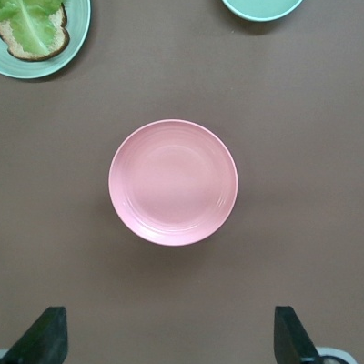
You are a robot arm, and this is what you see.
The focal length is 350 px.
* **the pink plate at (173, 182) width (real):** 19.8 centimeters
